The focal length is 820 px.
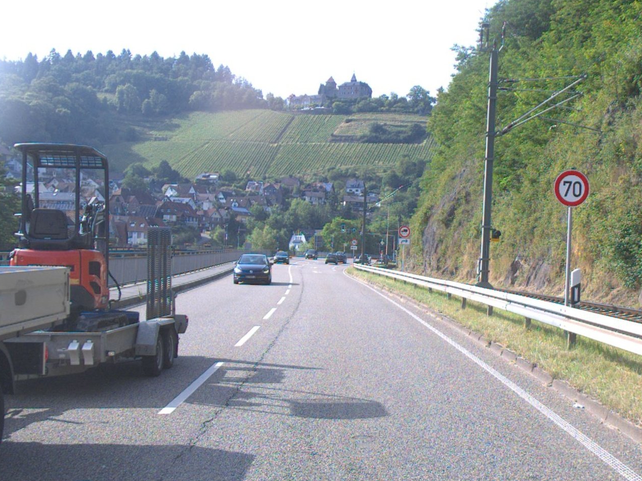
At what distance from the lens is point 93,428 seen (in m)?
7.30

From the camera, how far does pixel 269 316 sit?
20.3 meters

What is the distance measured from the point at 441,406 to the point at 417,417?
656 mm

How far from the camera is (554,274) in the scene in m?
41.0

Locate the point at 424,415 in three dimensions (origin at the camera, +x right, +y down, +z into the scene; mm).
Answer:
(1001, 1613, 7826)

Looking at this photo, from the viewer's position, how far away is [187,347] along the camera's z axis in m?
12.3

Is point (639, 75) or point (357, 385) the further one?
point (639, 75)

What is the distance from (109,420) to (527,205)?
44013mm

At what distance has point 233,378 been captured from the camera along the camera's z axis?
10.2 metres

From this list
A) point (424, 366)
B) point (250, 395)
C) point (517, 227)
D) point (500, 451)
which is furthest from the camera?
point (517, 227)

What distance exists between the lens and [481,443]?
6551 mm

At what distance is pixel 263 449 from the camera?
6531 millimetres

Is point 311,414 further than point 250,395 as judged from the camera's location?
No

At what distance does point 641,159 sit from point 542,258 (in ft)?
37.8

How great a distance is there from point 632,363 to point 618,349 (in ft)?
1.87

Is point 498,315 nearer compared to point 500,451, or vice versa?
point 500,451

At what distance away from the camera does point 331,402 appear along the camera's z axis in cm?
849

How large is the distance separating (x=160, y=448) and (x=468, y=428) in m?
2.63

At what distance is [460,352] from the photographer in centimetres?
1281

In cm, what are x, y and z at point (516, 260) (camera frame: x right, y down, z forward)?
(1189, 116, 4884)

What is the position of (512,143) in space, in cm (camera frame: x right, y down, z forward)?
(1312, -634, 5537)

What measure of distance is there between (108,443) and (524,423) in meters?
3.63

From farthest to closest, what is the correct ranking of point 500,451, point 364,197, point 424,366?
point 364,197
point 424,366
point 500,451
